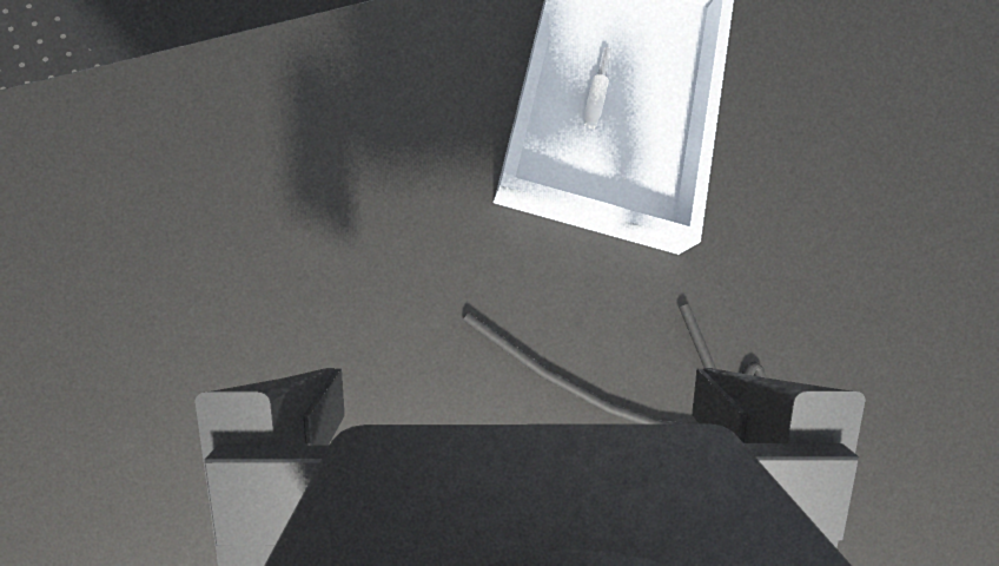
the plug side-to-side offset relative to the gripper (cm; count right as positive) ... +4.3
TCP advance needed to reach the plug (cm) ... 11.6
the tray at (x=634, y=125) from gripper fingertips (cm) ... 15.8
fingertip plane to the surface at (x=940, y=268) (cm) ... 11.3
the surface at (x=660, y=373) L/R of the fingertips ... right
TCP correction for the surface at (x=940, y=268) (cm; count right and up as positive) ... (+22.1, +1.1)
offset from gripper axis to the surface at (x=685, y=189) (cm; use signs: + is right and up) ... (+8.3, +5.2)
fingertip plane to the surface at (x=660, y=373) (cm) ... 7.1
